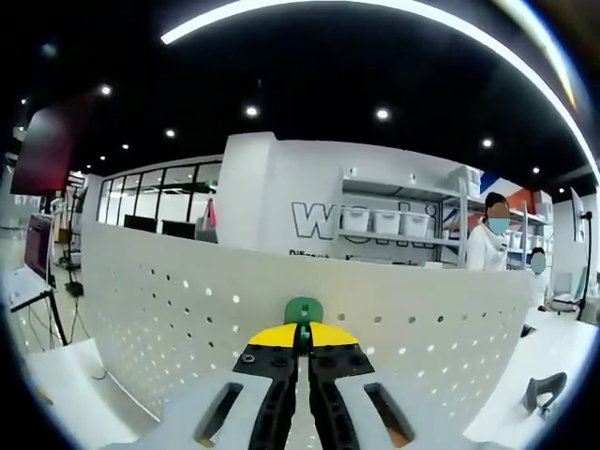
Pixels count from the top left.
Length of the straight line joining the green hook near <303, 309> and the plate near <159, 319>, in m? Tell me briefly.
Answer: About 0.16 m apart.
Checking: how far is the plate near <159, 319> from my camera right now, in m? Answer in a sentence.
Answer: The depth is 0.15 m.
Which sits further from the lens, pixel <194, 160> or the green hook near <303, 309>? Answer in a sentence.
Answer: I'd go with pixel <194, 160>.
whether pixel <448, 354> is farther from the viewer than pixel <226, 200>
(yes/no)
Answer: no
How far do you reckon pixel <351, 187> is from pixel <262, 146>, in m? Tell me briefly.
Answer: ~1.32 m
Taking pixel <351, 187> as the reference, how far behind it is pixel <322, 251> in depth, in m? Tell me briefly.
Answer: Roughly 0.36 m farther from the camera.
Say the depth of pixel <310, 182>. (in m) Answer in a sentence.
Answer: It's 2.63 m away.
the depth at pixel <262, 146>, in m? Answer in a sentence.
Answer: It's about 2.50 m away.
